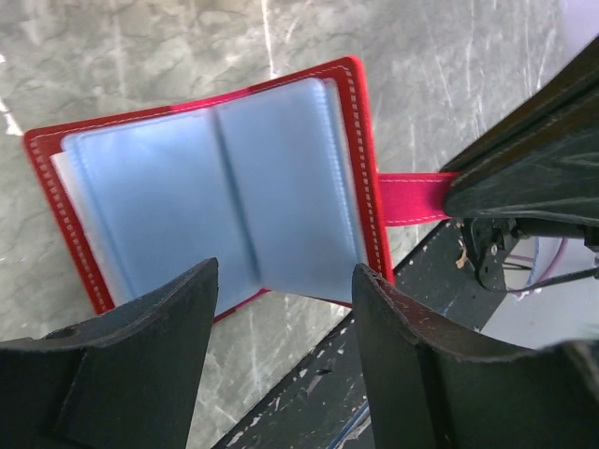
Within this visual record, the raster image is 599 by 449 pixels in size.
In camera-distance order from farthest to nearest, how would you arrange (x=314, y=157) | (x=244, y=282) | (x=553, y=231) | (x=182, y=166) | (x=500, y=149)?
(x=553, y=231), (x=244, y=282), (x=182, y=166), (x=314, y=157), (x=500, y=149)

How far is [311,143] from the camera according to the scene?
0.441ft

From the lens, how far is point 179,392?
10.4cm

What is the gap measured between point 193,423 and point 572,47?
2.073 ft

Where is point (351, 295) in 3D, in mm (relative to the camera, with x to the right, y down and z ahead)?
(22, 28, 151)

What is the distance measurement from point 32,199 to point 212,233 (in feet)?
0.232

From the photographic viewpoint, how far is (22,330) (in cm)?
13.7

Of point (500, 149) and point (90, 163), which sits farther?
point (90, 163)

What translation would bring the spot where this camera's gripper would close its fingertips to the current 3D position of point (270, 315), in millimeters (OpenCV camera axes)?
(-10, 32, 57)

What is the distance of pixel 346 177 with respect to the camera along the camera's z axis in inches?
5.25

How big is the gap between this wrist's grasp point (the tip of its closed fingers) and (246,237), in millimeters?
38

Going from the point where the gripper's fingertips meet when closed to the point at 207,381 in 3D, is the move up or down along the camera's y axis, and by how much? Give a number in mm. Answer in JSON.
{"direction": "down", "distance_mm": 60}

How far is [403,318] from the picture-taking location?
3.48 inches

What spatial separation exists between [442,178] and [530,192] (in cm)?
2.7

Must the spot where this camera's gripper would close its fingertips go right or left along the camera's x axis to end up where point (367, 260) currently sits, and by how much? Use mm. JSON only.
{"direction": "right", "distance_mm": 33}

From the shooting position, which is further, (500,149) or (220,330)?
(220,330)

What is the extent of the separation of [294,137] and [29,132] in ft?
0.323

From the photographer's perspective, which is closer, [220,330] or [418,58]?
[220,330]

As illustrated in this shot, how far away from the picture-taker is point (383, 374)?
3.79 inches

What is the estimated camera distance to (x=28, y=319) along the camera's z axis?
137 mm

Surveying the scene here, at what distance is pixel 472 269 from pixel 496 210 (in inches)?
9.45

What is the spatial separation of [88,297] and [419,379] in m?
0.133

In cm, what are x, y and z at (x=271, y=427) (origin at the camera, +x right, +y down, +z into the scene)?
(-1.5, 11.5, 20.8)

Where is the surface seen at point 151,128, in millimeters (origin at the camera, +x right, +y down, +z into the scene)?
(-61, -41, 150)

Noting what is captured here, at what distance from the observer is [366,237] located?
13.9 centimetres

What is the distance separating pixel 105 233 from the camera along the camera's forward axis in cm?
14.4

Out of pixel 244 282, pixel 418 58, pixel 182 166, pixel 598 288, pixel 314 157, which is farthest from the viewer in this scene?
pixel 598 288
